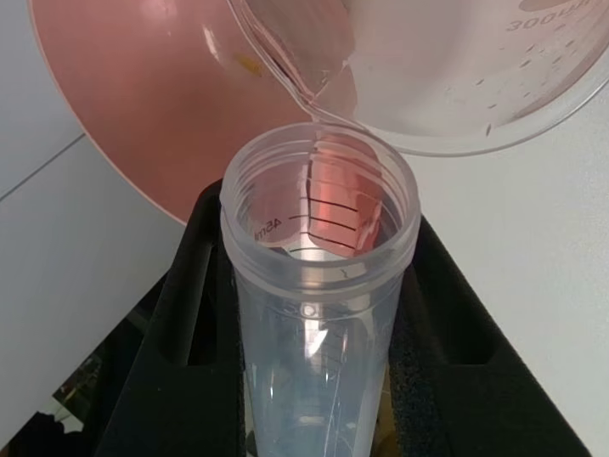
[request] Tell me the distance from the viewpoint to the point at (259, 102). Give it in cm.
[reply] Approx. 28.2 centimetres.
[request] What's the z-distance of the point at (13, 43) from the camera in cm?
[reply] Approx. 30.1 centimetres.
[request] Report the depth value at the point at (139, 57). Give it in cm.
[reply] Approx. 26.2 centimetres.
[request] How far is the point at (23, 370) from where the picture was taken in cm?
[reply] Approx. 57.6 centimetres.
